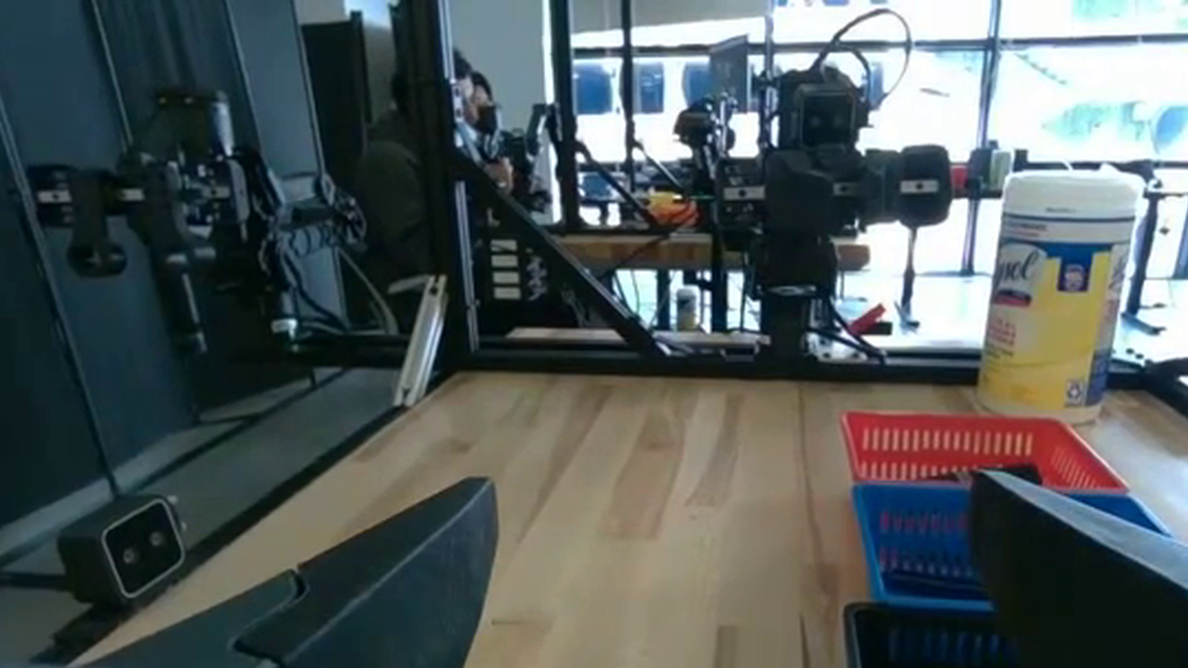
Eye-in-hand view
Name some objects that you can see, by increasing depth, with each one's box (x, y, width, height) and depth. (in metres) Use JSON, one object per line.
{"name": "black camera", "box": [57, 496, 128, 112], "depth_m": 0.376}
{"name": "blue plastic basket", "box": [853, 483, 315, 130], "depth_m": 0.413}
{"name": "red plastic basket", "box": [842, 412, 284, 80], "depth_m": 0.522}
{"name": "yellow wipes canister", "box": [979, 172, 165, 251], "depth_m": 0.588}

